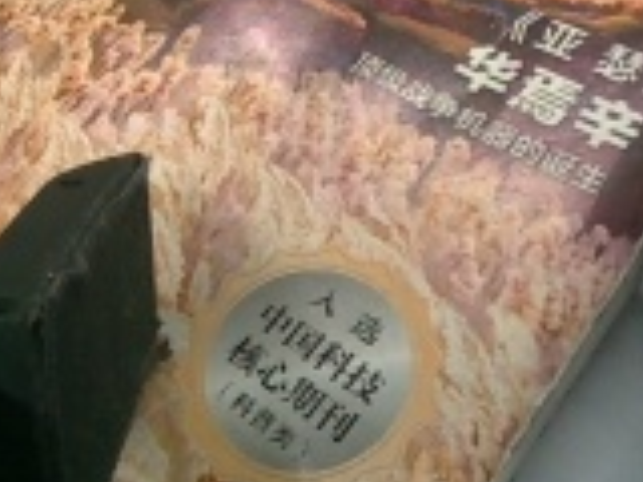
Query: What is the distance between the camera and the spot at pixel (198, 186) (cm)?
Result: 11.2
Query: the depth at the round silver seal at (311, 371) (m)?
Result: 0.099
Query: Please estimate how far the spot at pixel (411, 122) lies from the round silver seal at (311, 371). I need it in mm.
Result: 35
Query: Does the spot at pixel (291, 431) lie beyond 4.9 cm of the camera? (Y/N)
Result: Y
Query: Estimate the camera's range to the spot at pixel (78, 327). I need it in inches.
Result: 2.8
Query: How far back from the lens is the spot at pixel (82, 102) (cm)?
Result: 12.1
